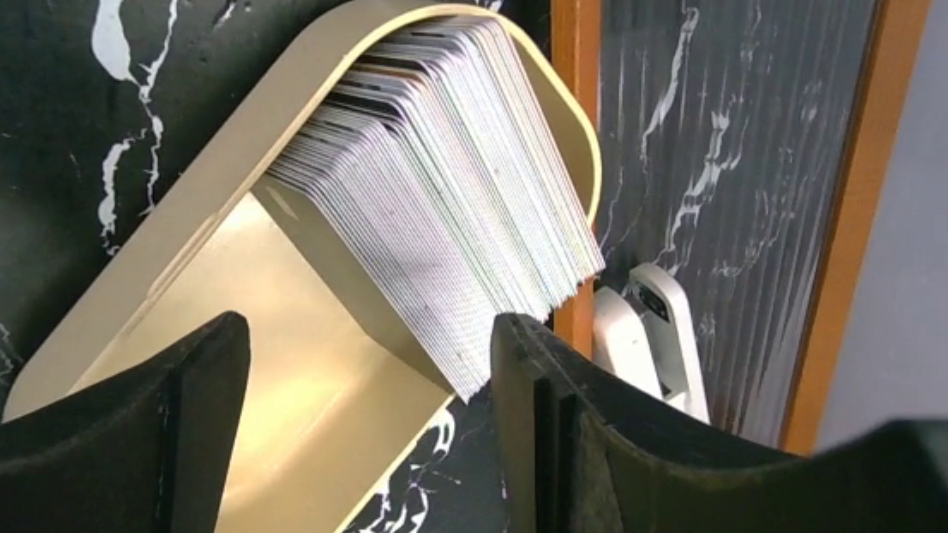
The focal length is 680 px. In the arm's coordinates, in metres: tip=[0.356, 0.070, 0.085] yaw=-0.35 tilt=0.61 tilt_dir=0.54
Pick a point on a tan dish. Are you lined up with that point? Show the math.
Tan dish: pixel (338, 405)
Going straight down, the gripper lands at: (310, 252)
Error right in the picture ≈ 0.012 m
Error up in the picture ≈ -0.068 m
Picture right, in the arm's axes = (cos(yaw), sin(yaw)) = (cos(-0.35), sin(-0.35)) = (0.939, -0.343)
Picture up, in the arm's axes = (-sin(yaw), cos(yaw)) = (0.343, 0.939)
Move = error right × picture right + error up × picture up = 0.012 × (0.939, -0.343) + (-0.068) × (0.343, 0.939) = (-0.012, -0.068) m
Target = tip + move = (0.356, 0.070) + (-0.012, -0.068) = (0.344, 0.002) m
Length of the move = √((-0.012)² + (-0.068)²) = 0.069 m
Lined up (within 0.02 m)? 0.069 ≥ 0.02, so no
